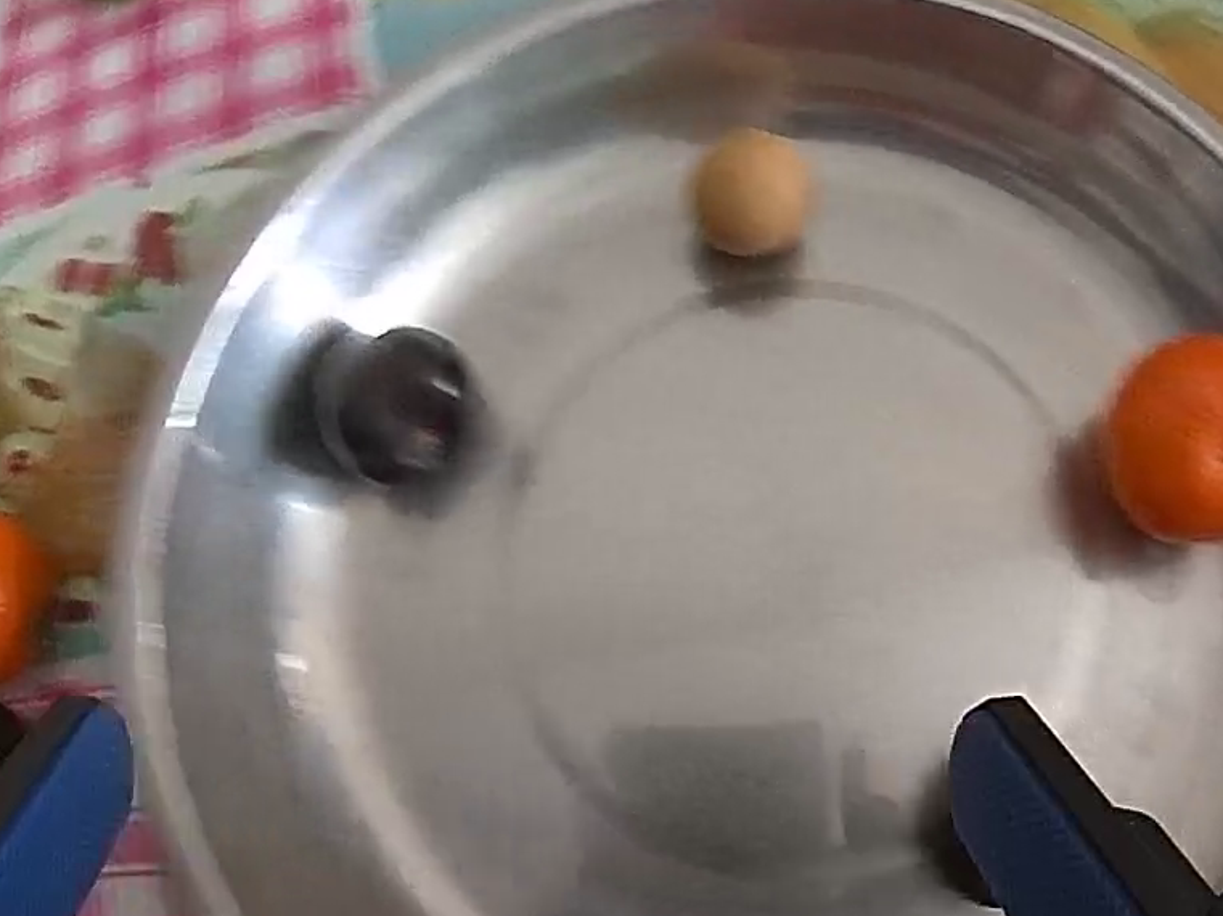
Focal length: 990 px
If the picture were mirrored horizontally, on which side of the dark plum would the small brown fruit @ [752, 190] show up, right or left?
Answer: left
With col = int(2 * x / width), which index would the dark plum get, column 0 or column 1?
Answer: column 0
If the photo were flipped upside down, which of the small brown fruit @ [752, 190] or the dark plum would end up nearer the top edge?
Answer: the dark plum
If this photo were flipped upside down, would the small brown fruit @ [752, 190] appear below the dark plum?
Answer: yes
